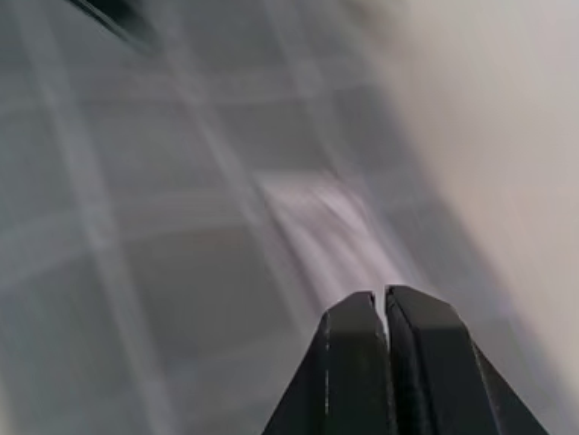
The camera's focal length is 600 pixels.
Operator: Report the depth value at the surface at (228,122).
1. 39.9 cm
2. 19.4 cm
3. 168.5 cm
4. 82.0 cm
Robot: 2
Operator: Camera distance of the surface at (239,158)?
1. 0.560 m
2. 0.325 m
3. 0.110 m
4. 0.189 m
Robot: 4
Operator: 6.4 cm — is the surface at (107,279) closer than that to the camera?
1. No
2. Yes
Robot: 1
